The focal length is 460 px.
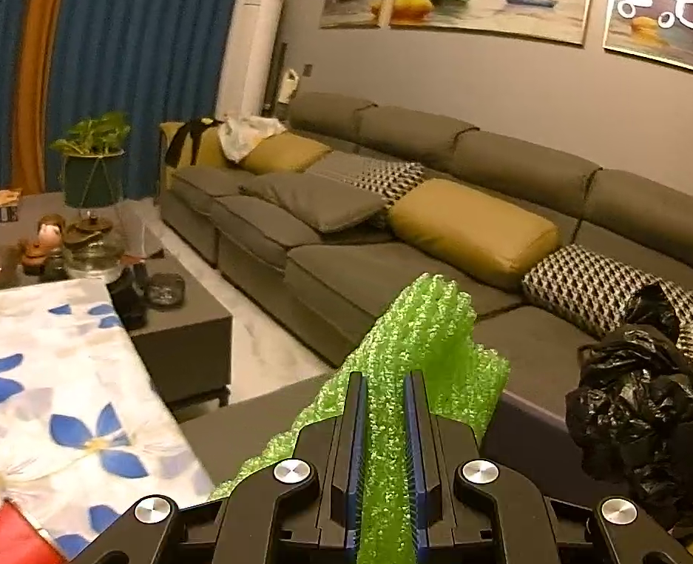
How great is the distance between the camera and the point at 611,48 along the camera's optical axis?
4.771ft

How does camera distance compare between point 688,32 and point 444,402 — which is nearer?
point 444,402

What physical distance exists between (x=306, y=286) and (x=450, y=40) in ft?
5.017

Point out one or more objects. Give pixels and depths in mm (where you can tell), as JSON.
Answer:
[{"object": "low dark coffee table", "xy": [185, 323], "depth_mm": 949}, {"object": "green foam net", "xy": [429, 337]}, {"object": "grey sofa", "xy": [395, 279]}]

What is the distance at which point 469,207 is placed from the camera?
1641 millimetres

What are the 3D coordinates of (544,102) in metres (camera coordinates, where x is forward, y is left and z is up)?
(1.739, -0.862, 0.796)

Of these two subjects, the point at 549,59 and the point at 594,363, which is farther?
the point at 549,59

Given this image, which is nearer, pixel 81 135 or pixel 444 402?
pixel 444 402

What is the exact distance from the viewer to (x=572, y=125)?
5.462 feet

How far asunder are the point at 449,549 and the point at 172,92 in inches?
136.05

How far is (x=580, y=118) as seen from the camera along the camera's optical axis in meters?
1.631

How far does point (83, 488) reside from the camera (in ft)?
0.846

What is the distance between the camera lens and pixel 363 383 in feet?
0.381

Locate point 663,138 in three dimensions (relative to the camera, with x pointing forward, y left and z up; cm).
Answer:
(137.4, -122.6, 56.6)

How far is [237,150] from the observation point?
8.062 ft

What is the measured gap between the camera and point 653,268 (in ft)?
4.340

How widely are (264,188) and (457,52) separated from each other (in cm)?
118.7

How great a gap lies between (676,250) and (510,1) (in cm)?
138.2
